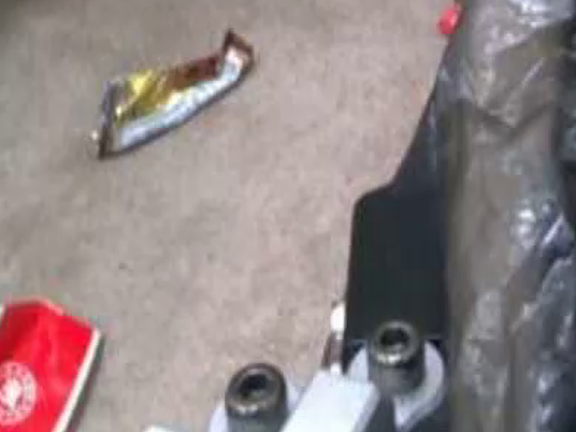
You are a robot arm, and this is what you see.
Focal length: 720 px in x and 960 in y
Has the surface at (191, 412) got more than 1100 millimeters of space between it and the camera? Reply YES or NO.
NO
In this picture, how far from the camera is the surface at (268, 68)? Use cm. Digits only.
88.2
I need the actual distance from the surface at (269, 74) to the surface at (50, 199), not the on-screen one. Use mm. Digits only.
265
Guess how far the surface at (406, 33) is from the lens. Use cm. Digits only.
90.1
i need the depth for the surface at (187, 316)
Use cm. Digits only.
67.6
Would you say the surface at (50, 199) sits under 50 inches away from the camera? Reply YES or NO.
YES
